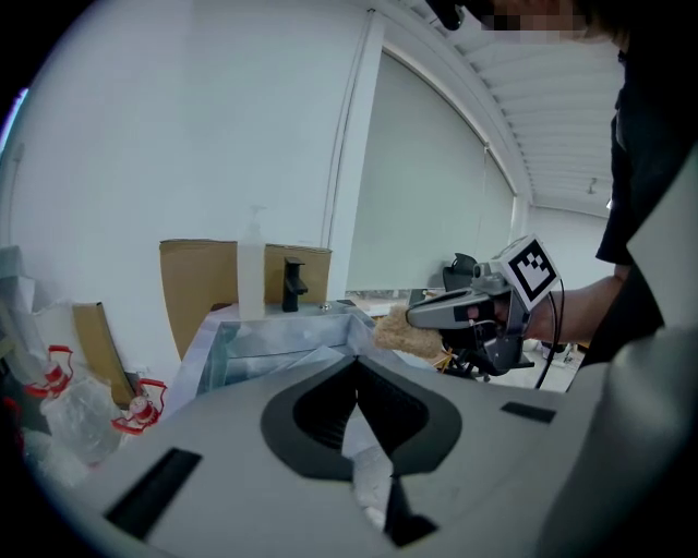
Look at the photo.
Between the spot at <471, 360> and the spot at <322, 149>, the greater distance from the camera belongs to the spot at <471, 360>.
Measured from the camera, the spot at <371, 157> sits behind the spot at <384, 327> by 23in.
The depth of the spot at <351, 145> is 22in.
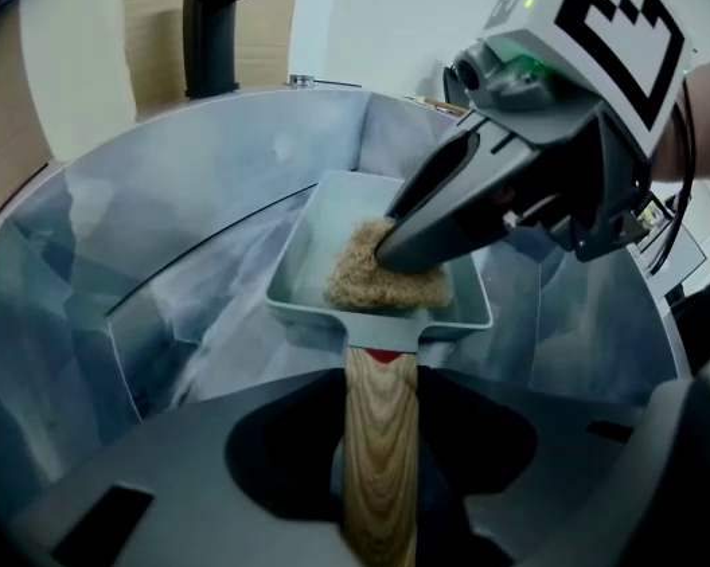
Between the spot at <405, 390> and the spot at <343, 112>, the greater distance from the camera belongs to the spot at <343, 112>.
The depth of the spot at <549, 292> is 7in.
